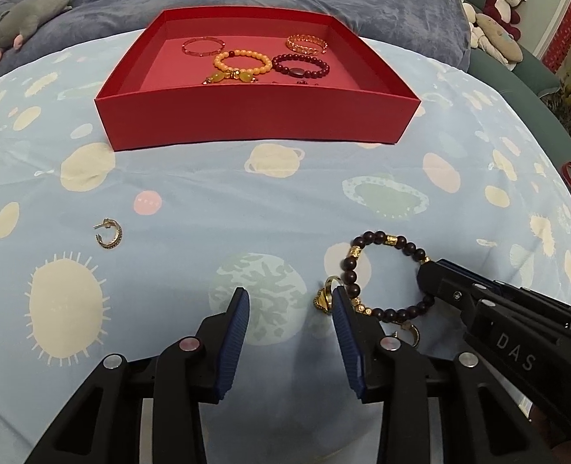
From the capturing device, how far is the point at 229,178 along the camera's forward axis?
17.0cm

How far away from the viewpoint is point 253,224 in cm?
15.7

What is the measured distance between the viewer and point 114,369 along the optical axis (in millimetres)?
62

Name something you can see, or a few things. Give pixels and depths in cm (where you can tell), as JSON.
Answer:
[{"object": "bracelet", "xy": [380, 241]}, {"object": "gold ring", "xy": [328, 298]}, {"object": "grey plush", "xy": [33, 13]}, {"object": "red tray", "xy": [254, 120], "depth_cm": 17.2}, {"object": "gold hoop earring", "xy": [109, 235]}]

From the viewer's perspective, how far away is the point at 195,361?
73mm

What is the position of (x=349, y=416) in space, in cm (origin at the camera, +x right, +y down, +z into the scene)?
(3.2, 9.5, 11.0)

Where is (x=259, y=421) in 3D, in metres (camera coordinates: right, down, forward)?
(-0.013, 0.091, 0.104)

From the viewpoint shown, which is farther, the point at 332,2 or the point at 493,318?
the point at 332,2

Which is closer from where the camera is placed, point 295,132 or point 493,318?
point 493,318

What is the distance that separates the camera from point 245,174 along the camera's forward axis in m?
0.174

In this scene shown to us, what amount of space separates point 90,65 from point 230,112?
10.71 inches

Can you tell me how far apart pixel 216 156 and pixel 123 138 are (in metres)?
0.072

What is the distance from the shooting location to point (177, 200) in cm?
15.6

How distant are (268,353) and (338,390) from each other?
1.60 inches

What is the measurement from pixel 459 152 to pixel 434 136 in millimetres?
35

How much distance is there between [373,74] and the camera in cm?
22.9

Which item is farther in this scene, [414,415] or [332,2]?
[332,2]

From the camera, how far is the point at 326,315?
137 mm
